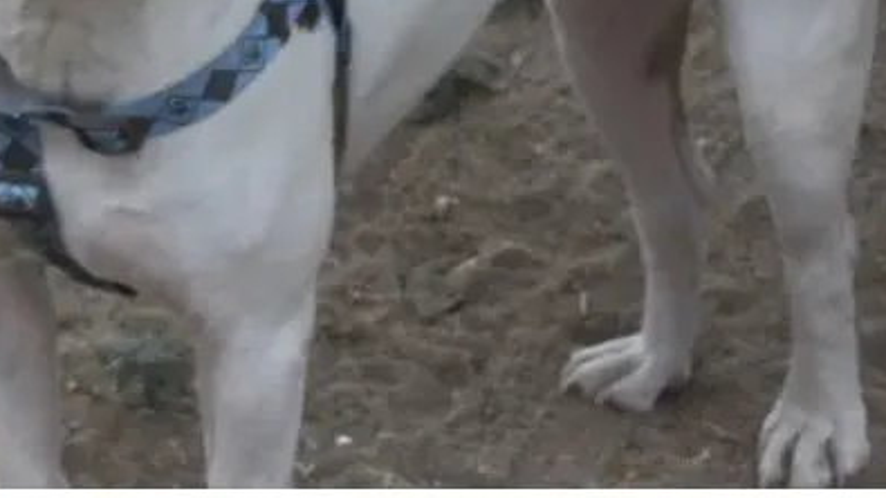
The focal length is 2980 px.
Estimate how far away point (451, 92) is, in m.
6.051
